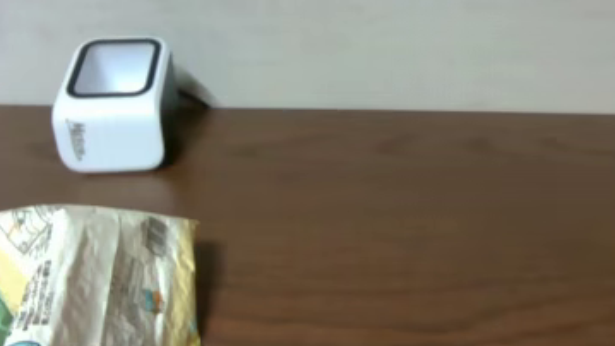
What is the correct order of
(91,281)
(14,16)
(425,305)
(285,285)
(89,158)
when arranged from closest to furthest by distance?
1. (91,281)
2. (425,305)
3. (285,285)
4. (89,158)
5. (14,16)

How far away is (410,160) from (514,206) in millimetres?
111

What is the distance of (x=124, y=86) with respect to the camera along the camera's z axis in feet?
1.698

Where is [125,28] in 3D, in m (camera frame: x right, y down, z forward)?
(-0.179, -0.145, 0.596)

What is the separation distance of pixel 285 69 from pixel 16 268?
0.360 metres

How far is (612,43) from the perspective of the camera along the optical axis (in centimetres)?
51.9

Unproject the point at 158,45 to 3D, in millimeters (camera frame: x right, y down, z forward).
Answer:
(-133, -116, 535)

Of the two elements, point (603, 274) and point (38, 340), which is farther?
point (603, 274)

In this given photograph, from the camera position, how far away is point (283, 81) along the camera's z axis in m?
0.597

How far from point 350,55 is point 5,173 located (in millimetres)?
330

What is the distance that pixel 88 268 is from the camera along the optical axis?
0.279 metres

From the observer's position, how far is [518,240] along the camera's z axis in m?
0.378

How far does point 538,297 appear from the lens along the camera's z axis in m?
0.327

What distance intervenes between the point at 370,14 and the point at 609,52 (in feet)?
0.792

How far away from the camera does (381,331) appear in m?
0.317

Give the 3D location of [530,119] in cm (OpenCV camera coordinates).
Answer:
(23.1, -5.6, 55.1)

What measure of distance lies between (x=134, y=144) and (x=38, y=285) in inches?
9.60

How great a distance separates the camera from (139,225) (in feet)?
1.069

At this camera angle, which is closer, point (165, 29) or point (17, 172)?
point (17, 172)

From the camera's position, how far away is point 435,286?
34.5cm

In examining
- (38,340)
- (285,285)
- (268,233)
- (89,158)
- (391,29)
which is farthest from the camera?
(391,29)

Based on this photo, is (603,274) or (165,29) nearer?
(603,274)

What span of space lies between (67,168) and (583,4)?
50.0 cm
